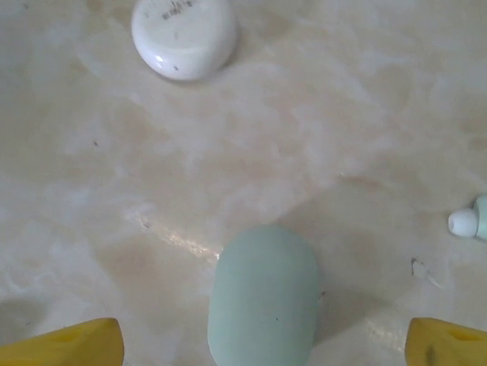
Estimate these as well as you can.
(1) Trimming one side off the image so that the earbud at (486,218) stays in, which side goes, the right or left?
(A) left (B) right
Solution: (A) left
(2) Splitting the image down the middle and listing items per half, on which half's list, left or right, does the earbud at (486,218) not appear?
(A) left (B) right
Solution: (A) left
